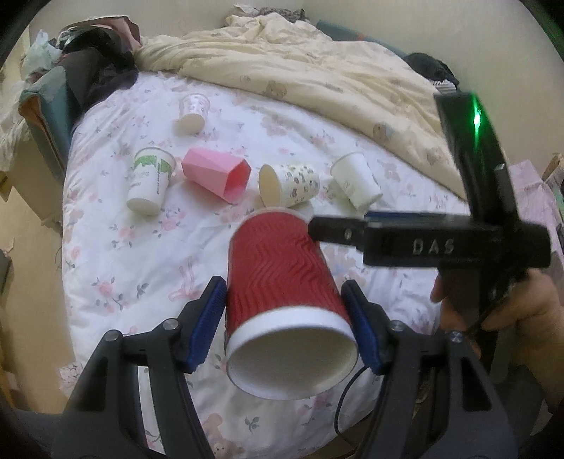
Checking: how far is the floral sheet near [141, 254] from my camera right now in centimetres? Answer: about 23.9 cm
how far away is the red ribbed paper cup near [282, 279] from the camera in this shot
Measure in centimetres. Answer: about 9.2 cm
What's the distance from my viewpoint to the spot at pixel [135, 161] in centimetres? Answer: about 25.3 cm
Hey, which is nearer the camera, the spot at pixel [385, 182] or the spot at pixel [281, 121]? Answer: the spot at pixel [385, 182]
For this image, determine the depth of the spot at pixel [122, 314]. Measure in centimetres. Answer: about 19.3 cm
